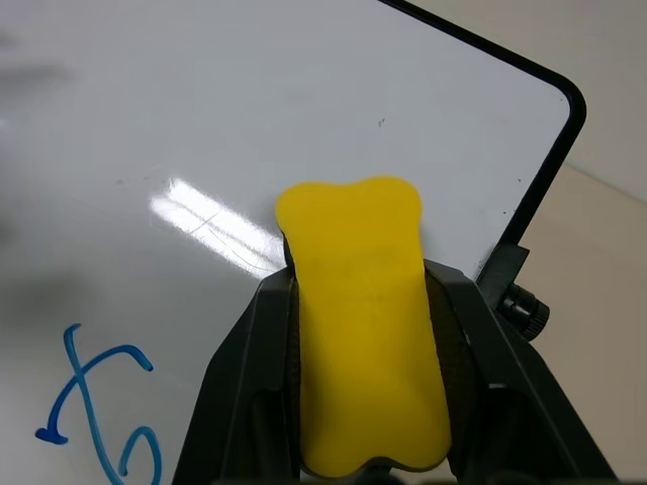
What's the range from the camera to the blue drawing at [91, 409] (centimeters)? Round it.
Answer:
10 cm
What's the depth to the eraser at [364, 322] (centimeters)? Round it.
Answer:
9 cm
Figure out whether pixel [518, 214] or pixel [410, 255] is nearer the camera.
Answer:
Pixel [410, 255]
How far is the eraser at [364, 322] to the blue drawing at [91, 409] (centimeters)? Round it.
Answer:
7 cm
